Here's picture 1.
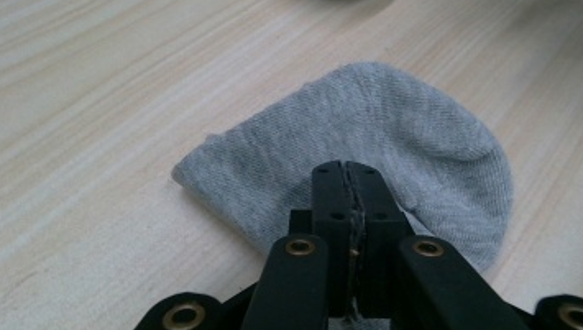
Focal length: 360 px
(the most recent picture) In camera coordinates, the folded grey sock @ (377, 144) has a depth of 103 millimeters.
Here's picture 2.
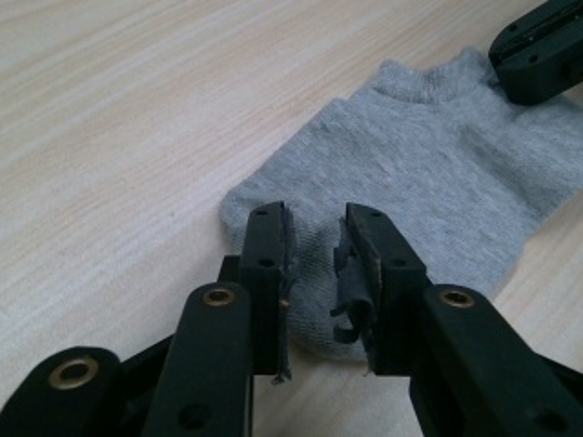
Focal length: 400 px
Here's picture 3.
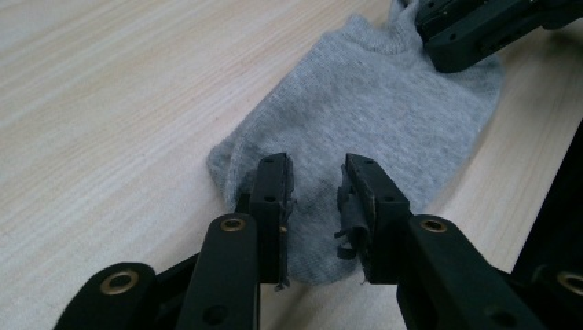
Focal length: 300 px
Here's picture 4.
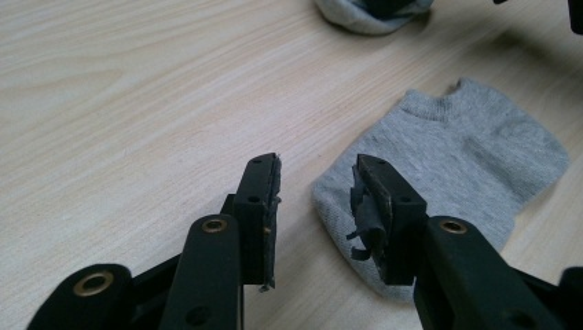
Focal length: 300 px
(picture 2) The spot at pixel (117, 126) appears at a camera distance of 134 millimeters.
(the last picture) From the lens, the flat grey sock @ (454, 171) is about 154 millimeters away.
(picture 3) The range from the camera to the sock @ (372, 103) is 141 millimeters.
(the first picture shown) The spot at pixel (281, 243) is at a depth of 70 millimeters.
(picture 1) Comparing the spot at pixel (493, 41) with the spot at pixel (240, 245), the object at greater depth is the spot at pixel (493, 41).
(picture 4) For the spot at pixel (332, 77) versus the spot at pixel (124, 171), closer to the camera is the spot at pixel (124, 171).
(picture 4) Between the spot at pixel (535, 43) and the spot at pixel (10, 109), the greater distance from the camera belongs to the spot at pixel (535, 43).
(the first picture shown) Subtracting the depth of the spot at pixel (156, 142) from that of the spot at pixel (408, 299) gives -65 millimeters.
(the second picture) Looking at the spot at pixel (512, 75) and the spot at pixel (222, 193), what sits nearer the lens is the spot at pixel (222, 193).
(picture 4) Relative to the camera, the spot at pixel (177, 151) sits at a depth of 140 millimeters.
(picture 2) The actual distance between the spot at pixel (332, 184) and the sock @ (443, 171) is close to 46 millimeters.
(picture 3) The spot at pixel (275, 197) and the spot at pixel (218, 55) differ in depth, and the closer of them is the spot at pixel (275, 197).
